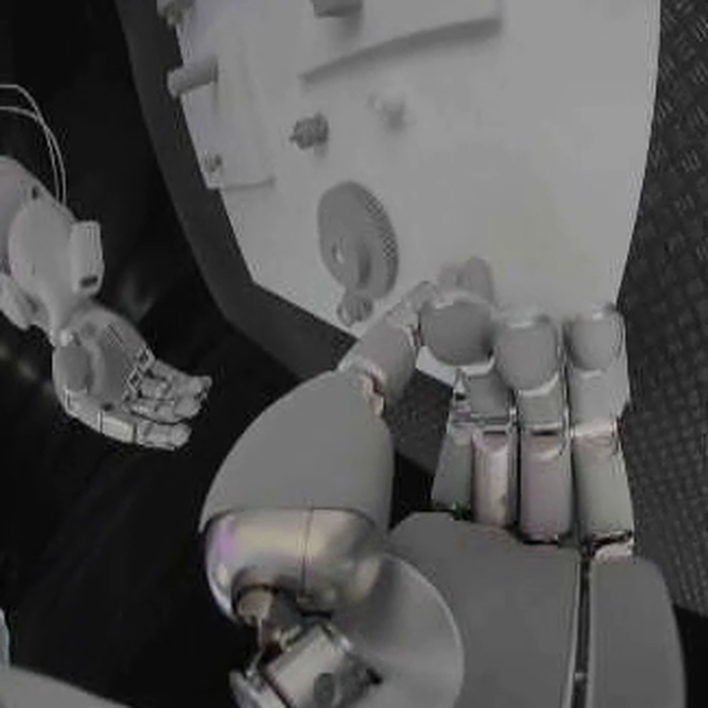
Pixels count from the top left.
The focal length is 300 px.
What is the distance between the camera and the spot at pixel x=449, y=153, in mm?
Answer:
about 108 millimeters
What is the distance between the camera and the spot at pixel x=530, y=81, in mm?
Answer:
about 70 millimeters
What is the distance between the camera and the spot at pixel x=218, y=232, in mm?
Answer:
about 399 millimeters
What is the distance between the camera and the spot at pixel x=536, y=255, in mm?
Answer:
about 103 millimeters
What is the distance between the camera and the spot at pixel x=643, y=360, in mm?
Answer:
about 86 millimeters
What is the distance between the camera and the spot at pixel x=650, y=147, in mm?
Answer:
about 53 millimeters
